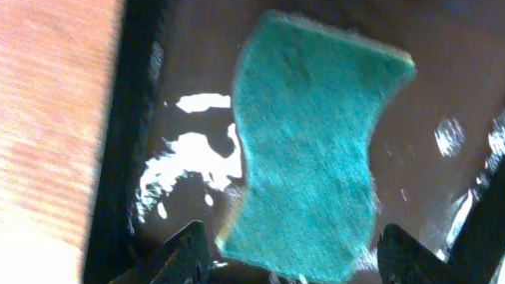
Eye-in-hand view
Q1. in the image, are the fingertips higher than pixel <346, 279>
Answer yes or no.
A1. yes

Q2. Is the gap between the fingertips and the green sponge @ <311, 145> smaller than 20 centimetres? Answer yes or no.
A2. yes

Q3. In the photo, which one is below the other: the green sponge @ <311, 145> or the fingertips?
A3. the fingertips

